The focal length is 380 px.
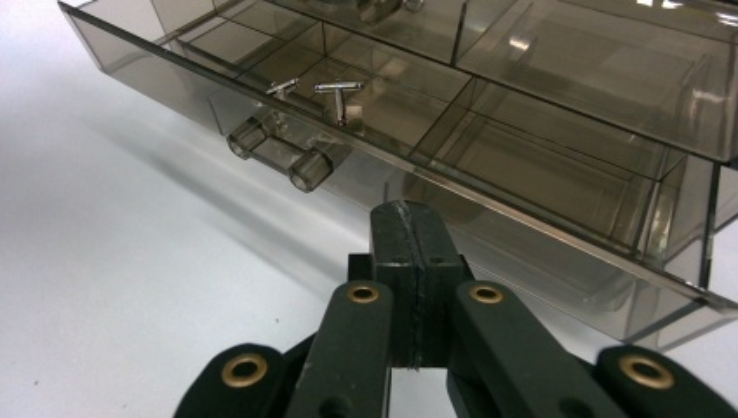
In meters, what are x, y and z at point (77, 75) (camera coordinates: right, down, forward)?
(-0.178, -0.082, 0.230)

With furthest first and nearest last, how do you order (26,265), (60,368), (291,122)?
(26,265) → (60,368) → (291,122)

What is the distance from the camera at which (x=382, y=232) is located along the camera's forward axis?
0.286ft

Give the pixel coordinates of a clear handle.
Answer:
(284, 152)

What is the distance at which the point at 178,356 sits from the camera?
0.433ft

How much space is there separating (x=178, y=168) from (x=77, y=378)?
0.317 ft

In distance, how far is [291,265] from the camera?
0.502ft

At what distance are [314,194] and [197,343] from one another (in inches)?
3.03

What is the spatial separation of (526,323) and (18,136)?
0.257 metres

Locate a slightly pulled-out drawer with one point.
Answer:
(538, 175)

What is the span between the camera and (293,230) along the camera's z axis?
0.535ft

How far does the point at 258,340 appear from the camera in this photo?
0.444 ft

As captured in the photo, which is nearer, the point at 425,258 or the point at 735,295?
the point at 425,258

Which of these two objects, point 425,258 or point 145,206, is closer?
point 425,258

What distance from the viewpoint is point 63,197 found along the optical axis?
0.572 feet

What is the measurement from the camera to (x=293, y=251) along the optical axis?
0.157 m

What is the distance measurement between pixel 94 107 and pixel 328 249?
16.7cm

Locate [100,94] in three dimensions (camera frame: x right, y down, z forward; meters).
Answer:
(-0.156, -0.066, 0.219)

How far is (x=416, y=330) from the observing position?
77 mm
